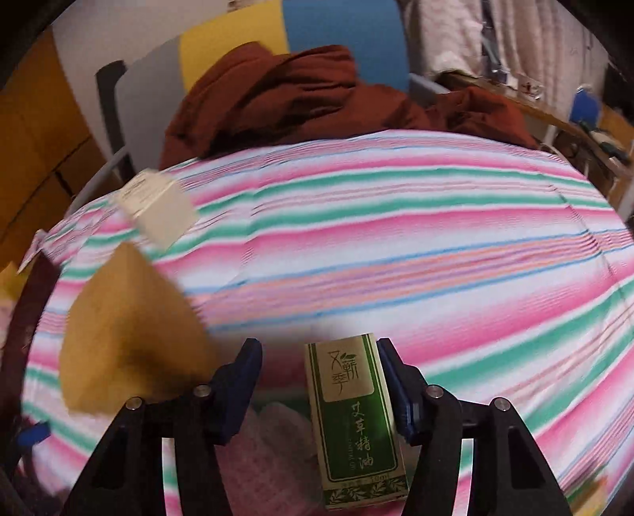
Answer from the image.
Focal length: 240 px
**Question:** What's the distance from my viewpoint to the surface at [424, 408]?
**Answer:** Depth: 7 cm.

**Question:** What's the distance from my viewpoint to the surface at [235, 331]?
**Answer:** Depth: 14 cm.

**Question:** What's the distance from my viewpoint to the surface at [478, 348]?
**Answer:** Depth: 11 cm.

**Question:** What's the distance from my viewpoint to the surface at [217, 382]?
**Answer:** Depth: 8 cm.

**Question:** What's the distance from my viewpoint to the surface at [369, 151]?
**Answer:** Depth: 23 cm.

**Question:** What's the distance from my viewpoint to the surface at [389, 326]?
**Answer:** Depth: 13 cm.

